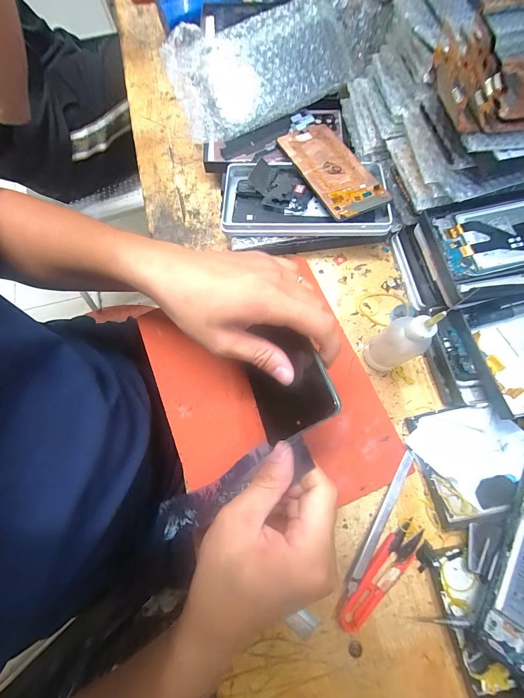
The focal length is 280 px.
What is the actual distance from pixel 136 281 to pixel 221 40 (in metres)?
0.327

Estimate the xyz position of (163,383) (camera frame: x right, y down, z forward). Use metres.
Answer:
(-0.102, 0.036, 0.295)

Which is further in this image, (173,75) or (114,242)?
(173,75)

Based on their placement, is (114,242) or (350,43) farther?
(350,43)

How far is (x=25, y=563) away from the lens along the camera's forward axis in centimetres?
20.4

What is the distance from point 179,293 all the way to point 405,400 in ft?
0.793

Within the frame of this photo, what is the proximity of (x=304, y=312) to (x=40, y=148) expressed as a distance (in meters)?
0.721

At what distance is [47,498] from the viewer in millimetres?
225

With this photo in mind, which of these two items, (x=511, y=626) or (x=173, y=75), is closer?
(x=511, y=626)

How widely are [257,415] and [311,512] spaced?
119 mm

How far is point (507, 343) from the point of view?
26.1 centimetres

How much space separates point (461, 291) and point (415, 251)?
0.082 meters

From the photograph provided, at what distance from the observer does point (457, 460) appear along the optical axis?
260mm

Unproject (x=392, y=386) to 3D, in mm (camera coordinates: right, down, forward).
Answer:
(136, 39, 294)

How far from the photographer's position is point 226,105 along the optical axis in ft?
1.106

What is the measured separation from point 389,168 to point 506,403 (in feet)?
0.888

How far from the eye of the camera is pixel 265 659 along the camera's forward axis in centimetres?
23.4

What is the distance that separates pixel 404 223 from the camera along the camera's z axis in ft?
1.006

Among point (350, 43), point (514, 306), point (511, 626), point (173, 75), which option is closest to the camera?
point (511, 626)

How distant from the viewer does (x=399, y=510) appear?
0.856 ft

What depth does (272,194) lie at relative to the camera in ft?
1.068

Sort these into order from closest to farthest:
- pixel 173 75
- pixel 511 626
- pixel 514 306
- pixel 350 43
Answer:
pixel 511 626, pixel 514 306, pixel 173 75, pixel 350 43

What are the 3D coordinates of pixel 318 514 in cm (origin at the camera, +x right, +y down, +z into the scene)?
(3.5, 10.2, 17.4)
